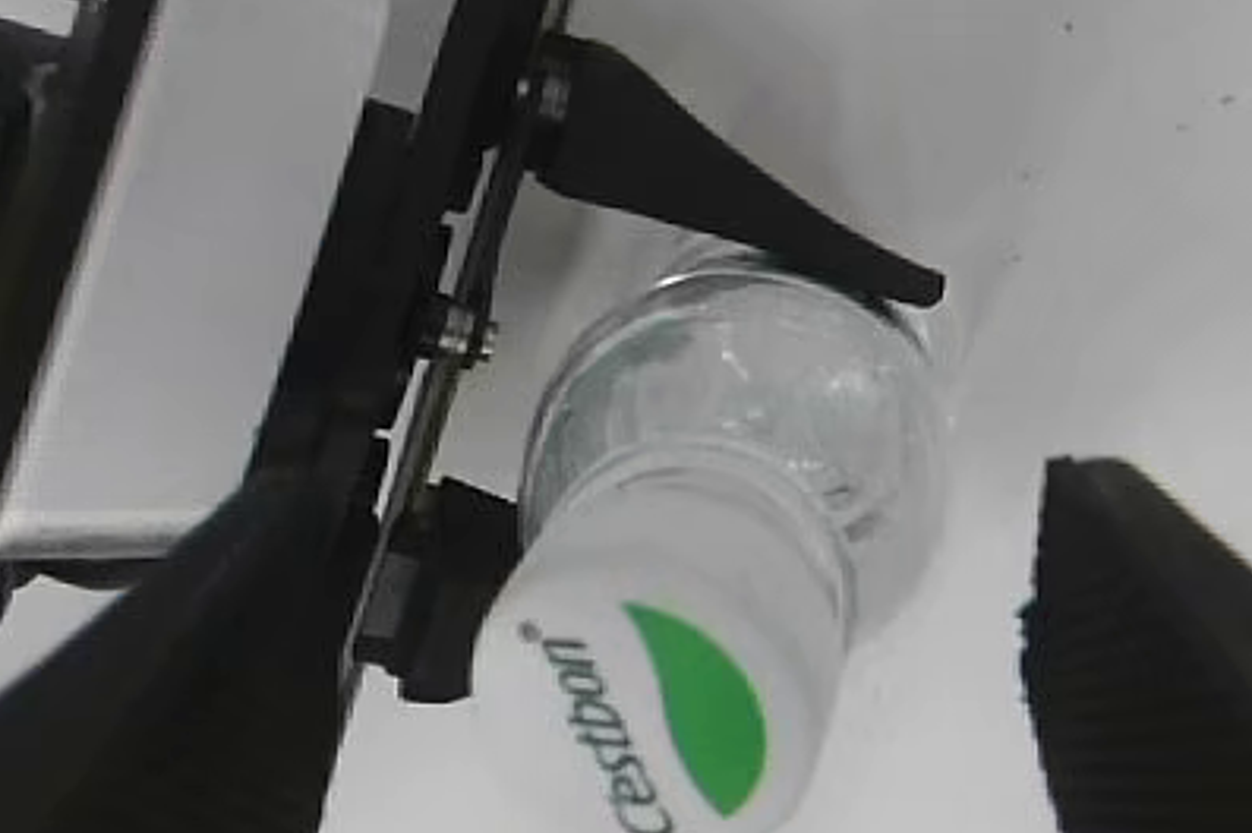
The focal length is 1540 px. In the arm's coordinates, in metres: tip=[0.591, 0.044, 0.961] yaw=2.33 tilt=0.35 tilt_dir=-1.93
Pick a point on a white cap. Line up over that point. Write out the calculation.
White cap: at (657, 654)
Spot straight below the gripper: (717, 517)
Gap right in the image ≈ -0.004 m
Gap up in the image ≈ -0.010 m
Image right, in the arm's axes = (cos(yaw), sin(yaw)) = (cos(2.33), sin(2.33)) = (-0.688, 0.725)
Image up, in the arm's axes = (-sin(yaw), cos(yaw)) = (-0.725, -0.688)
Move = gap right * image right + gap up * image up = -0.004 * (-0.688, 0.725) + (-0.010) * (-0.725, -0.688) = (0.010, 0.004) m
Goal = tip + move = (0.591, 0.044) + (0.010, 0.004) = (0.601, 0.048) m
Distance to move = sqrt(0.010^2 + 0.004^2) = 0.011 m
Already lined up (within 0.02 m)? 0.011 < 0.02, so yes
